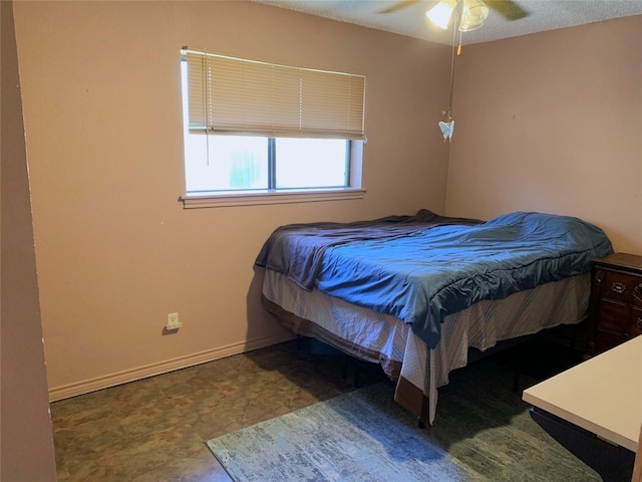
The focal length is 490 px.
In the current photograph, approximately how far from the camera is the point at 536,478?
6.87ft

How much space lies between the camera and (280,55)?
3160 mm

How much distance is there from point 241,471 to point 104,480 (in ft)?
1.85

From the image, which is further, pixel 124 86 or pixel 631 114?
pixel 631 114

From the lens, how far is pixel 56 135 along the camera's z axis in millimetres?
2490

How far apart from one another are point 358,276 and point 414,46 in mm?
2220

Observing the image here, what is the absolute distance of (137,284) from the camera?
2.86 meters

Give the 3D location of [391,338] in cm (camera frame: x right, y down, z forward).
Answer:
(34, 47, 236)

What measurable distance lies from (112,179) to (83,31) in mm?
753

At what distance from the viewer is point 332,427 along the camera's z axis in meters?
2.46

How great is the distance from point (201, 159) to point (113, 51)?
781 millimetres

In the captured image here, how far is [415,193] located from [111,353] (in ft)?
8.53

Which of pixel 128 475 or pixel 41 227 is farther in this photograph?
pixel 41 227

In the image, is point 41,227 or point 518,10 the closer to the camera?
point 41,227

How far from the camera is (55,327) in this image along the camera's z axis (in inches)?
104

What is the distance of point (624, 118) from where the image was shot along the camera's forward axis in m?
3.20

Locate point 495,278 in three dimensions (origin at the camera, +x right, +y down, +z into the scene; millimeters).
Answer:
(898, 194, 2518)

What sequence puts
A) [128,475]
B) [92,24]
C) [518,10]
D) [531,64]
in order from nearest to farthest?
[128,475]
[92,24]
[518,10]
[531,64]

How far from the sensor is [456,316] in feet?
7.68

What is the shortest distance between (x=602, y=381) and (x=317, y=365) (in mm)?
2147

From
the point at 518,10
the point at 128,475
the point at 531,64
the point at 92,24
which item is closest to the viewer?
the point at 128,475

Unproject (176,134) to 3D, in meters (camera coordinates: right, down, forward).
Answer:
(-0.85, -0.62, 2.85)

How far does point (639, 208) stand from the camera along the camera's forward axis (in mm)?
3172
